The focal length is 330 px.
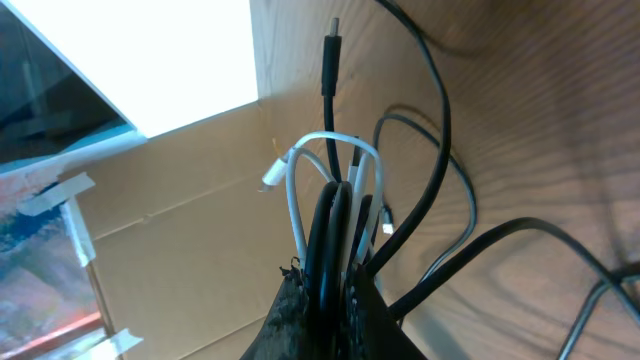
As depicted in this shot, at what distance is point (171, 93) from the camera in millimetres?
835

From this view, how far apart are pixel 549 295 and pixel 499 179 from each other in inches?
3.21

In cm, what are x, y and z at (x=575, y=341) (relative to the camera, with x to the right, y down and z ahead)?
(16.1, 10.1, 20.0)

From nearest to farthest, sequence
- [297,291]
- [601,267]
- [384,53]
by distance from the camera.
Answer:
[297,291] < [601,267] < [384,53]

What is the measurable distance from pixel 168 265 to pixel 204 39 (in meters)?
0.603

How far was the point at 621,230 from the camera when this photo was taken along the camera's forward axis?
0.149m

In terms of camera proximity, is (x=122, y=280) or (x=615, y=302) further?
(x=122, y=280)

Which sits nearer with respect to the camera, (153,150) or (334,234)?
(334,234)

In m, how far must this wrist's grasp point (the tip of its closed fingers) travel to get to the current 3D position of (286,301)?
0.020

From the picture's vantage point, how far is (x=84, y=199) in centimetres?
91.4

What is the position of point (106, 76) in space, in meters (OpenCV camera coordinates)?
(-0.450, -0.218, 0.687)

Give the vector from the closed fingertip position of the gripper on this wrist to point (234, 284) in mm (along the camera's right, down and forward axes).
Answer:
(-230, 262, 811)

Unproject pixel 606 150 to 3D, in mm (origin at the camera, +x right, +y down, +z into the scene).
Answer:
(127, -12, 141)

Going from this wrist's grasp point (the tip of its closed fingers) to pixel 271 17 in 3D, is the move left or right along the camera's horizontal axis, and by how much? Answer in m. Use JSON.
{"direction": "left", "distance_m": 0.076}

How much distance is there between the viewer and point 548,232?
0.615 ft

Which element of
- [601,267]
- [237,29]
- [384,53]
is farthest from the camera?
[237,29]

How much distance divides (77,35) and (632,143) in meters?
0.742

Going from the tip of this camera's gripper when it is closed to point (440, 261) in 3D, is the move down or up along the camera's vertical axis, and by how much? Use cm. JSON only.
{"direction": "down", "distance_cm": 4.8}

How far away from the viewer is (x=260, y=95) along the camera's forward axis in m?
0.946

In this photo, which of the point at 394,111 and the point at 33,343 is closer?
the point at 394,111

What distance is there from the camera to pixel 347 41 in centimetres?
32.4

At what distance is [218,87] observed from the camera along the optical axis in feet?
2.932

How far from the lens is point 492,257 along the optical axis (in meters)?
0.245

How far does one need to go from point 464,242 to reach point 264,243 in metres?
0.736

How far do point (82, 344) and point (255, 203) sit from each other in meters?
0.568

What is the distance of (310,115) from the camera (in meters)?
0.549

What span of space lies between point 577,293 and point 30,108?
3.648 feet
